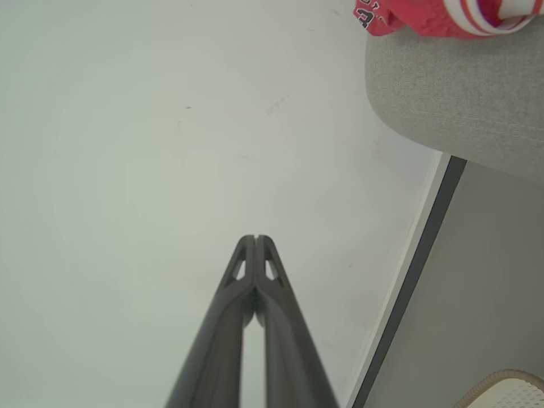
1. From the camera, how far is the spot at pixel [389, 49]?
Around 32.0 centimeters.
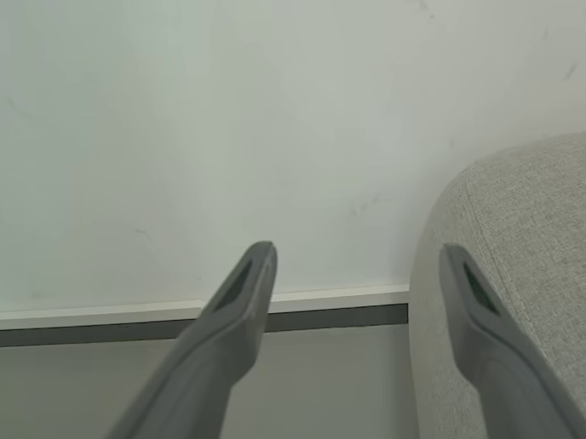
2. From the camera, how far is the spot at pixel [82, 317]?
Around 65.6 centimeters.
